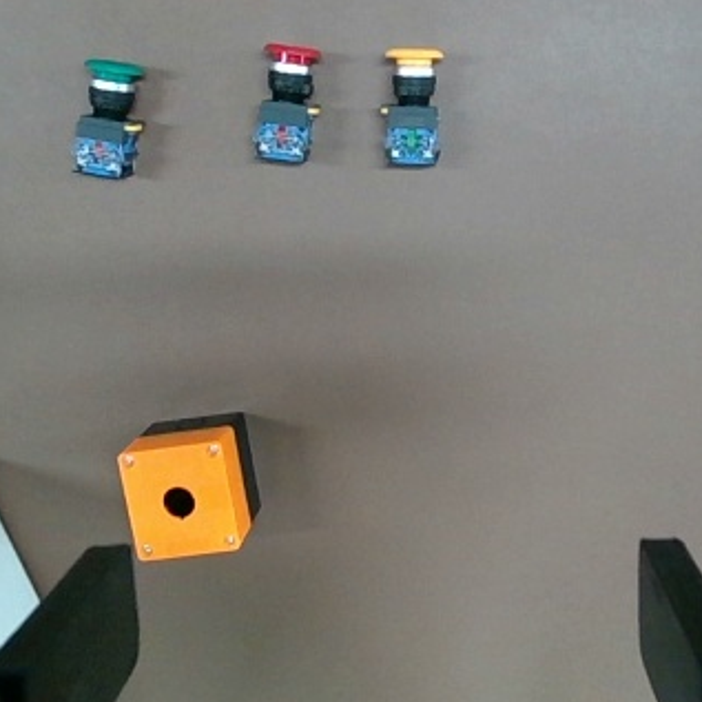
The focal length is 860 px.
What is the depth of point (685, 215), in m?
0.603
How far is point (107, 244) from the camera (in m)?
0.617
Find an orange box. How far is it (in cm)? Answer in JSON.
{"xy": [189, 479], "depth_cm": 57.5}
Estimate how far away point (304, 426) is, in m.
0.632
